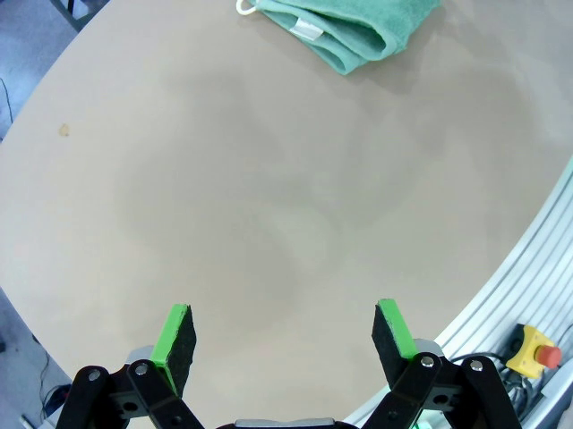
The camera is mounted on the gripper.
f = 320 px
Checking the spot at (167, 374) against the spot at (46, 131), the one with less depth is the spot at (167, 374).
The estimated depth of the spot at (313, 124) from the camera is 0.320 m.
Along the camera's viewing axis, the spot at (109, 336) is 0.336 m out.
